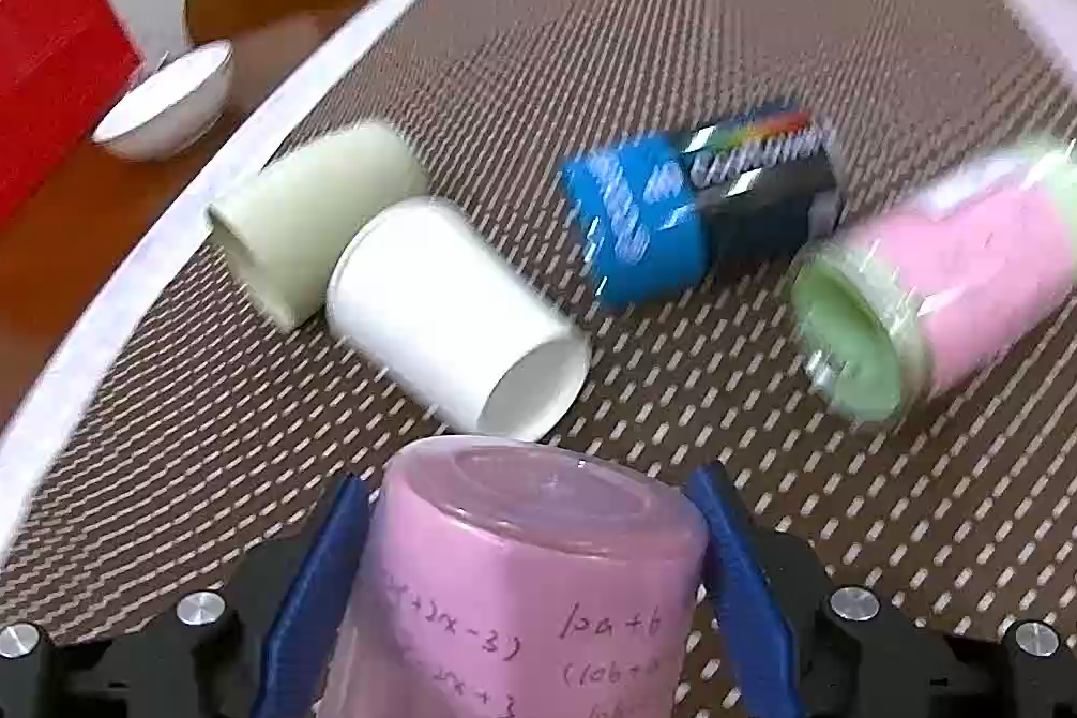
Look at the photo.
<question>Which is true of the translucent pink cup near (497, 706) compared with the white paper cup near (419, 290): it is farther from the camera, or it is closer to the camera?</question>
<answer>closer</answer>
<question>Is the white paper cup near (419, 290) too wide relative to a 100 millimetres gripper opening?</question>
<answer>No</answer>
<question>in the picture, is the white paper cup near (419, 290) down or up relative to the translucent pink cup near (497, 706)?</question>
<answer>up</answer>
